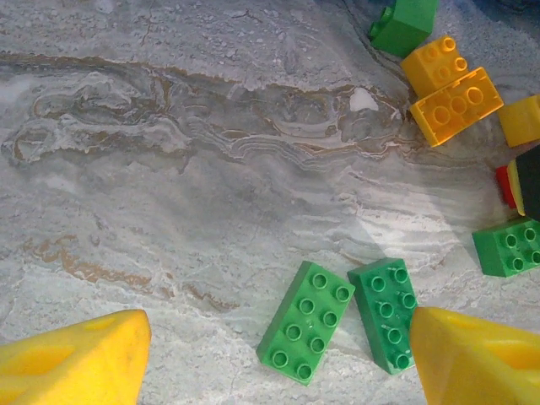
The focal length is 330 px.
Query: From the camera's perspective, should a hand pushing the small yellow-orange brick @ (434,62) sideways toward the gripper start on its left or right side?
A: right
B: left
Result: A
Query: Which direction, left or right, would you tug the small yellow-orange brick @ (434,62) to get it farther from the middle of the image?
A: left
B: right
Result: B
